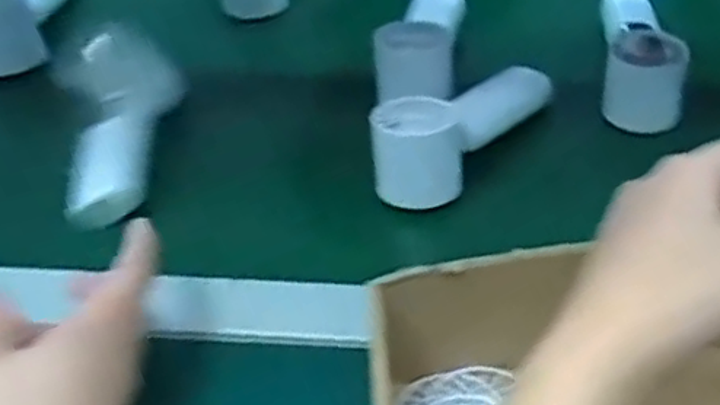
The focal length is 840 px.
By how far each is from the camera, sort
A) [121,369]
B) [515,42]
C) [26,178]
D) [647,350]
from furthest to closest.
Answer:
[515,42], [26,178], [121,369], [647,350]

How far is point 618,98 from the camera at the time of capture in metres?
0.574

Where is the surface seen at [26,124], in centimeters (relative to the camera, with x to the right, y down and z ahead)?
(-26.1, -6.2, 70.5)

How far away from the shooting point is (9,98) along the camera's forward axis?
69.5 cm

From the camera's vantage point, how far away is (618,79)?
0.569 m

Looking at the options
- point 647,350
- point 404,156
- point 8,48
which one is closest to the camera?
point 647,350

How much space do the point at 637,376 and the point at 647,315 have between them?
0.84 inches

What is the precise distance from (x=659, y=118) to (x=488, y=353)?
241 millimetres

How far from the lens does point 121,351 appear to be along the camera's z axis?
0.399 meters

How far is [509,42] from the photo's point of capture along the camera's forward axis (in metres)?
1.214

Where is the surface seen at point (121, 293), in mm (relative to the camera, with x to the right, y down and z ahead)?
(-112, 43, 418)

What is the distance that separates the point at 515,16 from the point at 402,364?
85.2 centimetres

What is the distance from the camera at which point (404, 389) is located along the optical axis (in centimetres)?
43.0

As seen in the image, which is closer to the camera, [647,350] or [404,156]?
[647,350]

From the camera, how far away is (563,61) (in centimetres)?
119.6

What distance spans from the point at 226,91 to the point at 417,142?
24.6 cm

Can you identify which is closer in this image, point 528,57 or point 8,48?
point 8,48

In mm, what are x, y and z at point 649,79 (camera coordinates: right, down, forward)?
(201, -86, 565)

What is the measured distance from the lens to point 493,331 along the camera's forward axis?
43.7 centimetres

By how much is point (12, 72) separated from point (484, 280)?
43.9 centimetres

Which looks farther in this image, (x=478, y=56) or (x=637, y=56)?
(x=478, y=56)

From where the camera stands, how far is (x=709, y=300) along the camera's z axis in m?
0.288

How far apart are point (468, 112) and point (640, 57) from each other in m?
0.131
